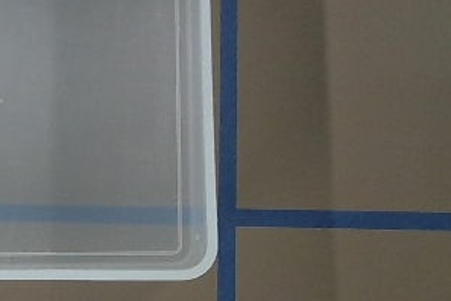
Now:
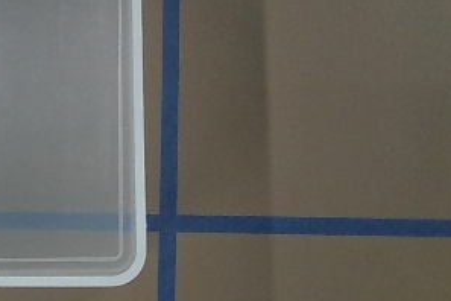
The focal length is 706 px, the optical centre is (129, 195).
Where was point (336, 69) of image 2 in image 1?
[399, 60]
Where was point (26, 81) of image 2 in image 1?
[83, 75]
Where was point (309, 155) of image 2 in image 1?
[371, 149]
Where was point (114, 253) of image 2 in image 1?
[174, 247]
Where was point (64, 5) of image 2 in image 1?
out of view
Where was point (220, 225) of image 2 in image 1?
[281, 220]
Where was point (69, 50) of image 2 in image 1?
[126, 44]
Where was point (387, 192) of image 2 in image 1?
out of view
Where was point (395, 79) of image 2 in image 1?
out of view
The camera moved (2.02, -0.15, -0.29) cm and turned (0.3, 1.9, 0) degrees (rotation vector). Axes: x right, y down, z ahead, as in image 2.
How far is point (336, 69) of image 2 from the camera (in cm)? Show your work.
Match in image 1: (399, 60)
Lens distortion: small
Without the rotation = (399, 60) rotated by (-0.3, -1.9, 0) degrees = (372, 65)
Parallax in x = 372 - 336 = 36 px
Pixels from centre = 372 - 129 = 243 px
Depth = (focal length * move right - pixels from centre * move ahead) / parallax = (706 * 2.02 - 243 * (-0.29)) / 36 = (1426.12 - (-70.47)) / 36 = 1496.59 / 36 = 41.6 cm
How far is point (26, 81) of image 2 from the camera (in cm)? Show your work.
Match in image 1: (83, 75)
Lens distortion: small
Without the rotation = (83, 75) rotated by (-0.3, -1.9, 0) degrees = (59, 78)
Parallax in x = 59 - 26 = 33 px
Pixels from centre = 59 - 129 = -70 px
Depth = (focal length * move right - pixels from centre * move ahead) / parallax = (706 * 2.02 - (-70) * (-0.29)) / 33 = (1426.12 - 20.3) / 33 = 1405.82 / 33 = 42.6 cm
